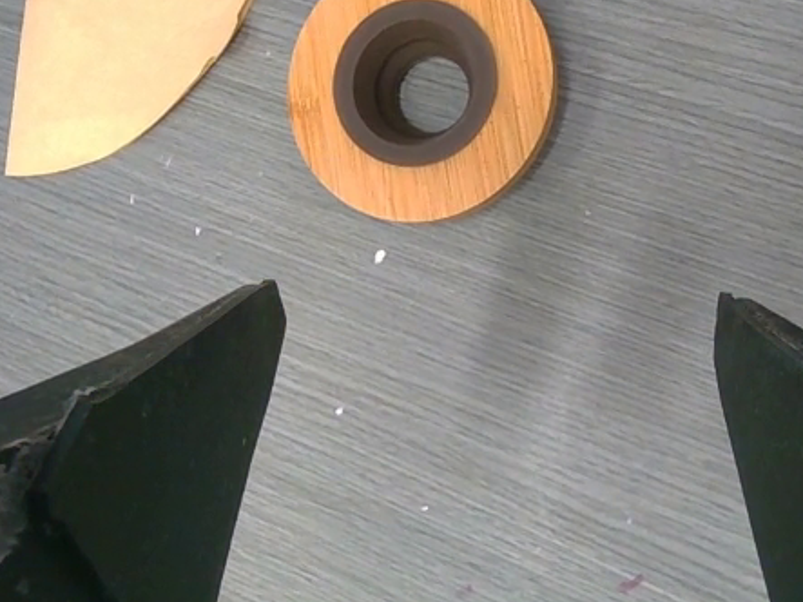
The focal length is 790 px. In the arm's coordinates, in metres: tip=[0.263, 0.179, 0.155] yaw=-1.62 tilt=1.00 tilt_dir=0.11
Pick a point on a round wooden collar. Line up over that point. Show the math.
Round wooden collar: pixel (426, 2)
Going straight down, the gripper lands at: (592, 306)
Error right in the picture ≈ -0.054 m
Error up in the picture ≈ 0.107 m
Picture right, in the arm's axes = (cos(yaw), sin(yaw)) = (cos(-1.62), sin(-1.62)) = (-0.049, -0.999)
Picture up, in the arm's axes = (-sin(yaw), cos(yaw)) = (0.999, -0.049)
Move = error right × picture right + error up × picture up = -0.054 × (-0.049, -0.999) + 0.107 × (0.999, -0.049) = (0.110, 0.049) m
Goal = tip + move = (0.263, 0.179) + (0.110, 0.049) = (0.373, 0.228) m
Distance to move = √(0.110² + 0.049²) = 0.120 m
Lined up before the move (within 0.02 m)? 0.120 ≥ 0.02, so no
